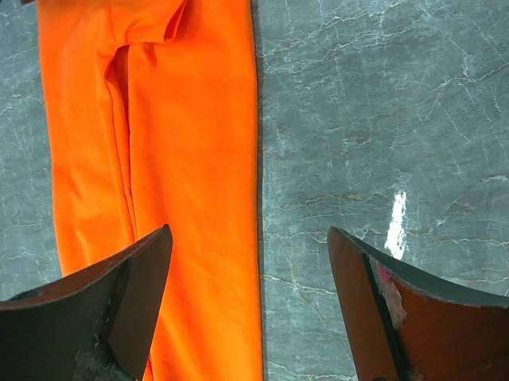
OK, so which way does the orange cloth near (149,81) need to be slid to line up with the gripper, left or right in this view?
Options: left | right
right
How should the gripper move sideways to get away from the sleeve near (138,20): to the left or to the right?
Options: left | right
right
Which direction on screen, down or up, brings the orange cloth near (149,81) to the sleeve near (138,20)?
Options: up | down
up
